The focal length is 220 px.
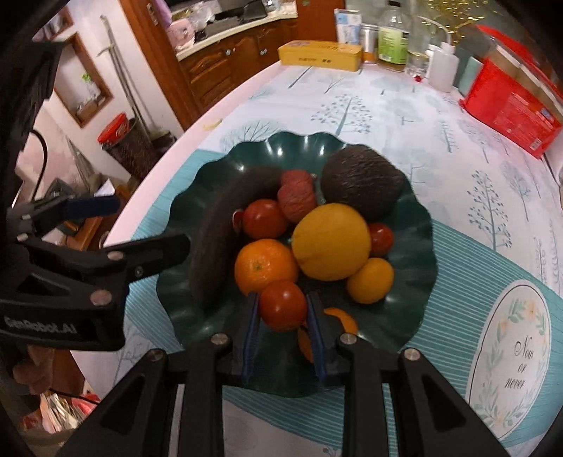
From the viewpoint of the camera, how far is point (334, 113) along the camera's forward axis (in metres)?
0.263

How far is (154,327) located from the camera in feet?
0.556

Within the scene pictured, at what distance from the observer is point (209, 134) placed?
11.01 inches

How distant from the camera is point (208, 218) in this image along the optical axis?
0.168 meters

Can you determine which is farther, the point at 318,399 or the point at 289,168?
the point at 289,168

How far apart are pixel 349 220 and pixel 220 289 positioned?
4.30 inches

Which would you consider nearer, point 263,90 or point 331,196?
point 331,196

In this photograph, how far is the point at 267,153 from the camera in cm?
21.4

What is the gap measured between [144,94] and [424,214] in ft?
4.595

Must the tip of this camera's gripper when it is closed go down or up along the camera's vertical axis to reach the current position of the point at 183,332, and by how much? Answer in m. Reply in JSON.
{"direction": "down", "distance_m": 0.032}

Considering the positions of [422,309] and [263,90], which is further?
[263,90]

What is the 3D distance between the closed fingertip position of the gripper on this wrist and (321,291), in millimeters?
42

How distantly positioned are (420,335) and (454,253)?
8.8 centimetres

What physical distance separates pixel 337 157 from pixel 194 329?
17.1 cm

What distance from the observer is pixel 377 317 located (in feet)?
0.464

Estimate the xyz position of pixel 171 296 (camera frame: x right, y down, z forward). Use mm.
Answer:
(-90, 44, 155)

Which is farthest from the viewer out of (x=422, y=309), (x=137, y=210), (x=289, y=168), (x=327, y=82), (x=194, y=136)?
(x=327, y=82)

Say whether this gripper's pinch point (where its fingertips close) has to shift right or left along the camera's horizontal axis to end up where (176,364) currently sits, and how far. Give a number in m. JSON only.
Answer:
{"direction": "left", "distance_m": 0.043}

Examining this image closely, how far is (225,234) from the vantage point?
0.536 feet

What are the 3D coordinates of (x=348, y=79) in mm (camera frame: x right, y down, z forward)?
(128, -316, 315)

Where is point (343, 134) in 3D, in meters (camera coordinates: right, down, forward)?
(0.077, -0.135, 0.240)

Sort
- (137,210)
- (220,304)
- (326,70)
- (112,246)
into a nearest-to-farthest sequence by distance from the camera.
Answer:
(112,246)
(220,304)
(137,210)
(326,70)

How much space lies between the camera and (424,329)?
0.458 feet

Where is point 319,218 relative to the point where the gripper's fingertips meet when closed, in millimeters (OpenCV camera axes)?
(22, -51, 3)

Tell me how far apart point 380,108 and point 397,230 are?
0.226 meters

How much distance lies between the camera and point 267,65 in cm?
133.0

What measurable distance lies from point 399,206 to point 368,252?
71 mm
